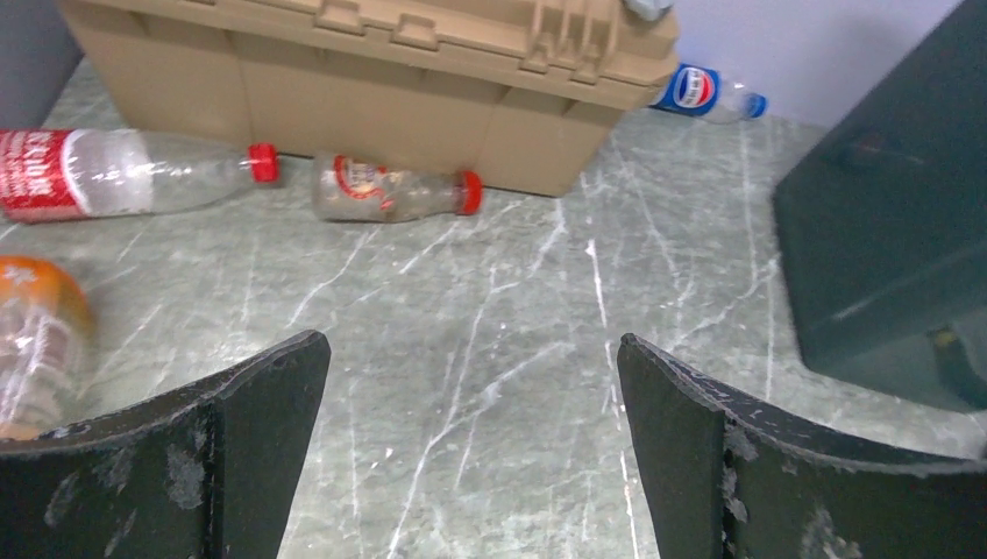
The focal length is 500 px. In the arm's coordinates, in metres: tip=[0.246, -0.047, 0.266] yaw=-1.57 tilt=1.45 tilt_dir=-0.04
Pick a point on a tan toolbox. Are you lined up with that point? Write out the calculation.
Tan toolbox: at (444, 86)
Where the gripper would land if lowered straight down: (383, 489)
Gap right in the picture ≈ 0.000 m
Gap up in the picture ≈ 0.270 m
Picture right, in the arm's axes = (cos(yaw), sin(yaw)) = (cos(-1.57), sin(-1.57)) = (0.001, -1.000)
Picture up, in the arm's axes = (-sin(yaw), cos(yaw)) = (1.000, 0.001)
Move = gap right × picture right + gap up × picture up = 0.000 × (0.001, -1.000) + 0.270 × (1.000, 0.001) = (0.270, 0.000) m
Goal = tip + move = (0.246, -0.047) + (0.270, 0.000) = (0.516, -0.047) m
Length of the move = √(0.270² + 0.000²) = 0.270 m
Lined up (within 0.02 m)? 0.270 ≥ 0.02, so no
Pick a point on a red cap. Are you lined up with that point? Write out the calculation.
Red cap: at (262, 151)
Where the gripper would land if lowered straight down: (383, 489)
Gap right in the picture ≈ -0.134 m
Gap up in the picture ≈ 0.244 m
Picture right, in the arm's axes = (cos(yaw), sin(yaw)) = (cos(-1.57), sin(-1.57)) = (0.001, -1.000)
Picture up, in the arm's axes = (-sin(yaw), cos(yaw)) = (1.000, 0.001)
Move = gap right × picture right + gap up × picture up = -0.134 × (0.001, -1.000) + 0.244 × (1.000, 0.001) = (0.244, 0.134) m
Goal = tip + move = (0.246, -0.047) + (0.244, 0.134) = (0.490, 0.087) m
Length of the move = √(0.244² + 0.134²) = 0.278 m
Lined up (within 0.02 m)? 0.278 ≥ 0.02, so no
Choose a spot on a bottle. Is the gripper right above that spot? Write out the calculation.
Bottle: at (77, 174)
Where the gripper would land if lowered straight down: (383, 489)
Gap right in the picture ≈ -0.247 m
Gap up in the picture ≈ 0.190 m
Picture right, in the arm's axes = (cos(yaw), sin(yaw)) = (cos(-1.57), sin(-1.57)) = (0.001, -1.000)
Picture up, in the arm's axes = (-sin(yaw), cos(yaw)) = (1.000, 0.001)
Move = gap right × picture right + gap up × picture up = -0.247 × (0.001, -1.000) + 0.190 × (1.000, 0.001) = (0.190, 0.247) m
Goal = tip + move = (0.246, -0.047) + (0.190, 0.247) = (0.436, 0.200) m
Length of the move = √(0.190² + 0.247²) = 0.312 m
Lined up (within 0.02 m)? 0.312 ≥ 0.02, so no
